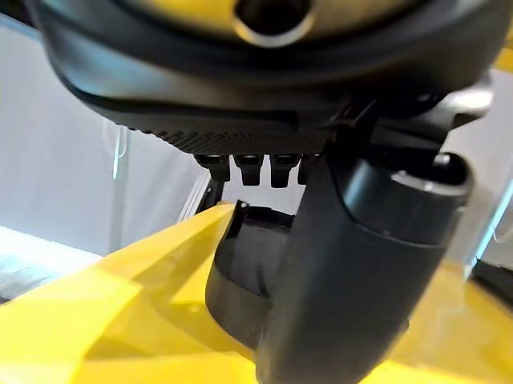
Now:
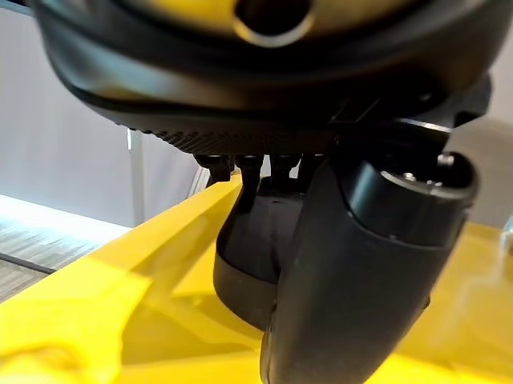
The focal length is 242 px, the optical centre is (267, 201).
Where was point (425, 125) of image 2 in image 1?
moved
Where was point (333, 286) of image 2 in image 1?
on the gripper
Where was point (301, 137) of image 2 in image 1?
on the gripper
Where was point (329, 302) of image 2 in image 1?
on the gripper
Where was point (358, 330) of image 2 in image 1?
on the gripper
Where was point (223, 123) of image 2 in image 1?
on the gripper
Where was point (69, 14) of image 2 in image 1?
on the gripper
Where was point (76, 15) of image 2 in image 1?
on the gripper
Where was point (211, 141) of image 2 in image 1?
on the gripper
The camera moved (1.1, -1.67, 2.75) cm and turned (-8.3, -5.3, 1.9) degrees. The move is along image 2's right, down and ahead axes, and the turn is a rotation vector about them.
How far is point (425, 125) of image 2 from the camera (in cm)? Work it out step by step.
Same point in image 1: it moved, so can't triangulate
Depth ≈ 5.3 cm
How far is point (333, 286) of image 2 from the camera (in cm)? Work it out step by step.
Same point in image 1: it moves with the camera, so can't triangulate
Depth ≈ 6.2 cm
